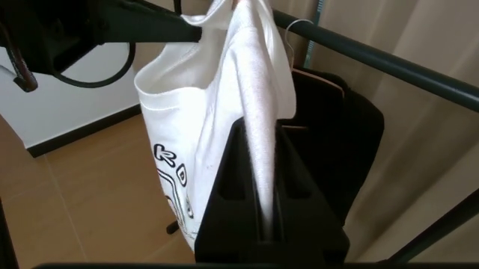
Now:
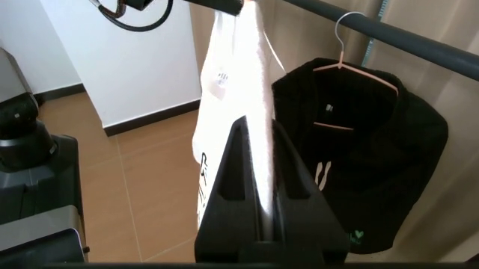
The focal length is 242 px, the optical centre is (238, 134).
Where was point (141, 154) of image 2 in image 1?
[81, 172]
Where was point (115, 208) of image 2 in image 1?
[57, 239]
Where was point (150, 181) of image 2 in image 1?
[95, 201]
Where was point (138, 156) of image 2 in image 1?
[76, 175]
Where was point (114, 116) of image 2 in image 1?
[37, 135]
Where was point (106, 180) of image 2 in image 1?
[40, 208]
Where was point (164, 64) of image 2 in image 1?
[94, 69]
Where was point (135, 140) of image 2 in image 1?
[71, 157]
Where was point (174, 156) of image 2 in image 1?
[119, 169]
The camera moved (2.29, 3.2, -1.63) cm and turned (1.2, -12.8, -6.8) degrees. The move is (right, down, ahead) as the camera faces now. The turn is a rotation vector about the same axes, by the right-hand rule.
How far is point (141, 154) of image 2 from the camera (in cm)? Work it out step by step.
Same point in image 1: (81, 172)
Lens distortion: small
Corrected for the turn = (81, 172) rotated by (-1.2, 12.8, 6.8) degrees = (146, 159)
Parallax in x = 146 − 141 = 5 px, too small to triangulate
Depth ≈ 173.0 cm
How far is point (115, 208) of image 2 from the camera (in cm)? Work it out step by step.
Same point in image 1: (57, 239)
Lens distortion: small
Corrected for the turn = (57, 239) rotated by (-1.2, 12.8, 6.8) degrees = (120, 215)
Parallax in y = 215 − 208 = 7 px, too small to triangulate
Depth ≈ 140.4 cm
